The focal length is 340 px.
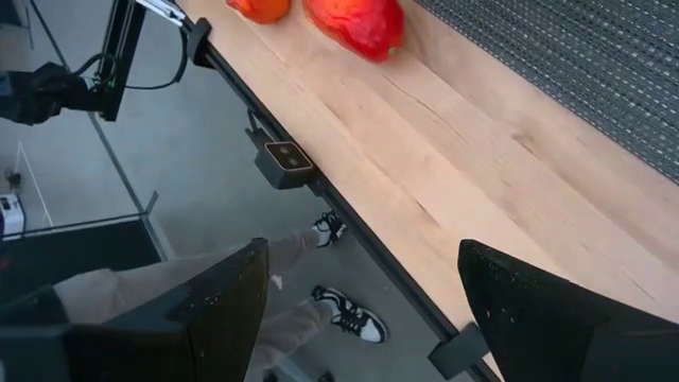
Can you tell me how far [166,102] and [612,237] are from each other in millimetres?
2376

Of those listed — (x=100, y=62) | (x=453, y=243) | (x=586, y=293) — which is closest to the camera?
(x=586, y=293)

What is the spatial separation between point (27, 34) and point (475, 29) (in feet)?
16.786

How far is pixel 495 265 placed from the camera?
0.285 feet

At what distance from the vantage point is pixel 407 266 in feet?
1.095

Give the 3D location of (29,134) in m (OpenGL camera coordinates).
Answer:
(-3.628, 0.693, -4.009)

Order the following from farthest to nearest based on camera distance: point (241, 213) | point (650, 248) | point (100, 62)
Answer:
1. point (241, 213)
2. point (100, 62)
3. point (650, 248)

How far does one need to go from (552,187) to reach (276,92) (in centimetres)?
30.7

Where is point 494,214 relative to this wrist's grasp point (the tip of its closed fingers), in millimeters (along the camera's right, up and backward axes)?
(119, 1, -174)

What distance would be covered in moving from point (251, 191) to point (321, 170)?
140.1 cm

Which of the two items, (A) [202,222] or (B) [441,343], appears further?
(A) [202,222]

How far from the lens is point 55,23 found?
316.5cm

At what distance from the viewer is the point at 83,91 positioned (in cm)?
62.0

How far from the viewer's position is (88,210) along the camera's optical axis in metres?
3.145

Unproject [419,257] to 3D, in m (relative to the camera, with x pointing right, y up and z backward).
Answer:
(0.078, -0.061, -0.326)

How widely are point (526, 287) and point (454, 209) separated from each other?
0.770 feet

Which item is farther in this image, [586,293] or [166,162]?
[166,162]

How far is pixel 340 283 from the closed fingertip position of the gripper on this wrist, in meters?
1.309

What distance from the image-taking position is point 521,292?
0.077 metres

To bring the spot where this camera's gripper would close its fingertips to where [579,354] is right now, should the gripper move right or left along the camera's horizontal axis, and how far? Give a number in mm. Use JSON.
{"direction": "right", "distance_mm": 34}

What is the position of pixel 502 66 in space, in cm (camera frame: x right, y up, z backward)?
(12.9, 10.0, -26.8)

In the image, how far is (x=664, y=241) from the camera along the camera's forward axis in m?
0.223

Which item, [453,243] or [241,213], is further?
[241,213]

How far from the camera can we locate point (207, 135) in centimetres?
191.9

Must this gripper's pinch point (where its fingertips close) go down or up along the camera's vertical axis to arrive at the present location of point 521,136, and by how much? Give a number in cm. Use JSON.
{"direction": "up", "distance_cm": 6.3}

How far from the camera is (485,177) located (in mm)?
284
